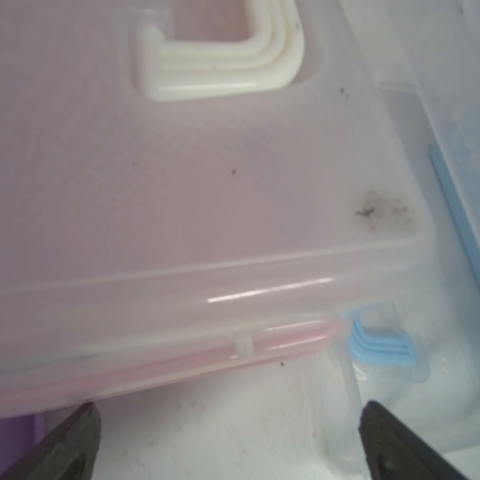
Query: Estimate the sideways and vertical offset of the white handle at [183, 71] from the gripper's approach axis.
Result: Left 0.7 cm / up 9.6 cm.
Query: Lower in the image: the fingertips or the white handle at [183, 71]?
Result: The fingertips.
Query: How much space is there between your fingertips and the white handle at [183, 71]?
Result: 9.8 cm.
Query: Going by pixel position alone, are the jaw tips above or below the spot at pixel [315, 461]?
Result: Above.
